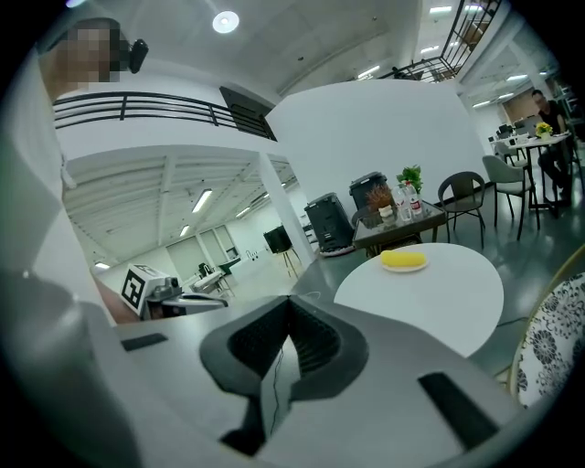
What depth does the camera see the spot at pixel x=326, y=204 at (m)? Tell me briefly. Estimated at 2.26 m.
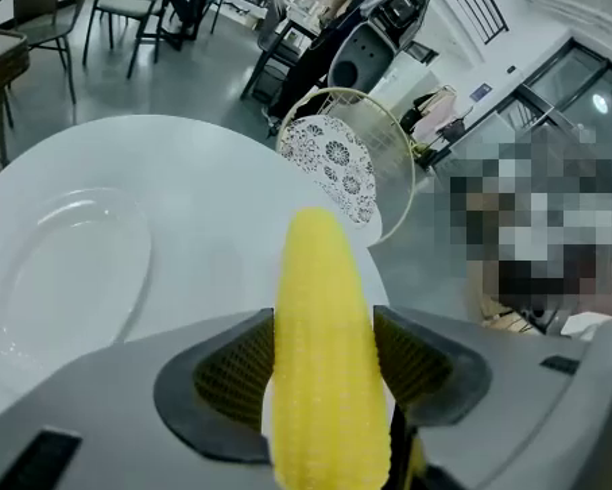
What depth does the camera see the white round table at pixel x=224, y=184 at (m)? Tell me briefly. Estimated at 0.23 m.
